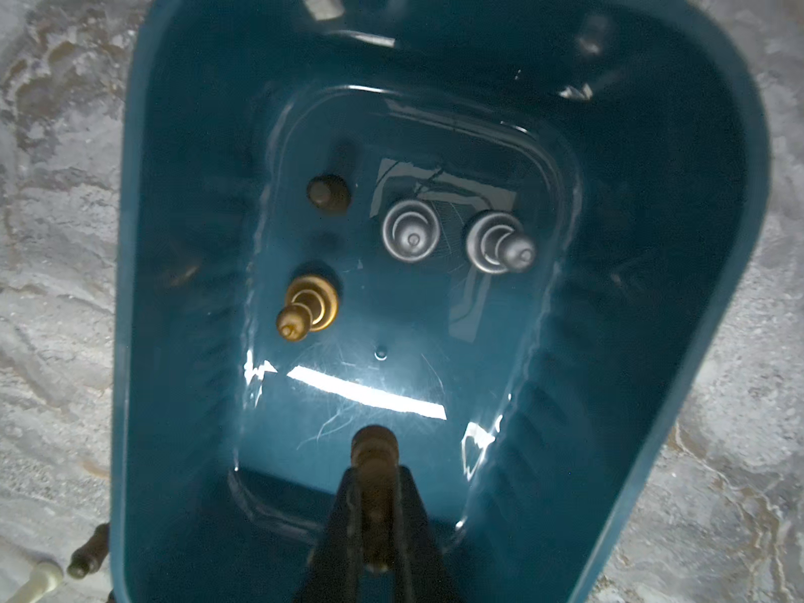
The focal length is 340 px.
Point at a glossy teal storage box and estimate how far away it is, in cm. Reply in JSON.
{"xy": [272, 107], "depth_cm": 13.6}
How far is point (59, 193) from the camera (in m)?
0.16
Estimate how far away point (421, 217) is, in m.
0.14
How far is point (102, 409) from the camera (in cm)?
18.3
